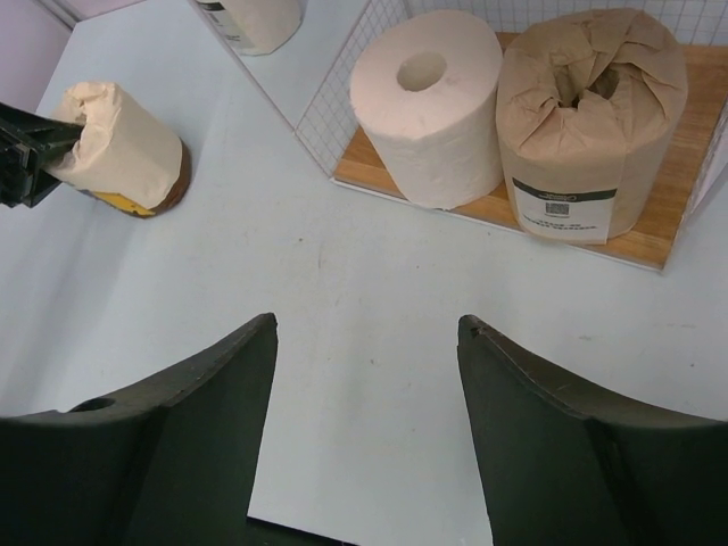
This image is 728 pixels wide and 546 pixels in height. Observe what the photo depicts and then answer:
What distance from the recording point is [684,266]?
308 millimetres

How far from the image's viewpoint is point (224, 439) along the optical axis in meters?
0.098

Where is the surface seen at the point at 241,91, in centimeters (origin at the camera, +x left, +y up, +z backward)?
(16.0, 23.2, -55.6)

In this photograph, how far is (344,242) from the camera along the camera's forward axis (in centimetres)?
42.0

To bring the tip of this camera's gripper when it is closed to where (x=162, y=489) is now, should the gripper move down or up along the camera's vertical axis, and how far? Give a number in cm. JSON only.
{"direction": "down", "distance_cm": 1.7}

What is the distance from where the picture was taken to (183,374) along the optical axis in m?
0.094

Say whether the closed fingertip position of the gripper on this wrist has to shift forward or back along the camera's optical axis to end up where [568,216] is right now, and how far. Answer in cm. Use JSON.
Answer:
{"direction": "forward", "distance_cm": 13.8}

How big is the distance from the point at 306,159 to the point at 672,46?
1.085 ft

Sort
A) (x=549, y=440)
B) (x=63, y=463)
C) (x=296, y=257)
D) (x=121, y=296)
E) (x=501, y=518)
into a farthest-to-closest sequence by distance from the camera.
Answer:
(x=121, y=296)
(x=296, y=257)
(x=501, y=518)
(x=549, y=440)
(x=63, y=463)

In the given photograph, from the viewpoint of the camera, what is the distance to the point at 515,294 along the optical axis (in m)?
0.345

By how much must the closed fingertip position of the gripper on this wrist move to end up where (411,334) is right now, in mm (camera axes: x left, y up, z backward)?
(-36, -31, -215)

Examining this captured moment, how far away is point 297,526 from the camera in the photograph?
344mm

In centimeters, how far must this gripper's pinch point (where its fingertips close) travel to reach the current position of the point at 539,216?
20.0

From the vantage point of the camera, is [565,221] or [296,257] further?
[296,257]

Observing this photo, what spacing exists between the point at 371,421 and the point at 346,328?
0.082 meters

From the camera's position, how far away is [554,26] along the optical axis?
10.11 inches

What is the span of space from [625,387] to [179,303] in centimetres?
41.6

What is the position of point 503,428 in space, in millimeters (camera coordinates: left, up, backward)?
(-30, -35, -101)

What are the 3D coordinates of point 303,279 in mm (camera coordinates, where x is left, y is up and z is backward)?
(63, -3, -423)

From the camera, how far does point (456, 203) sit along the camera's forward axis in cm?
37.0

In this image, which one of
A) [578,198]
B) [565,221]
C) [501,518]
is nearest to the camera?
[501,518]

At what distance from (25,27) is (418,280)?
0.874 meters

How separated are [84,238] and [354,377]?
1.411 feet

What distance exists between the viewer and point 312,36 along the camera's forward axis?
1.781 ft

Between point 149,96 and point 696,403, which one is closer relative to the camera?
point 696,403

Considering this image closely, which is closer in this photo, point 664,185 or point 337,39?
point 664,185

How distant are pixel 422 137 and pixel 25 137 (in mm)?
370
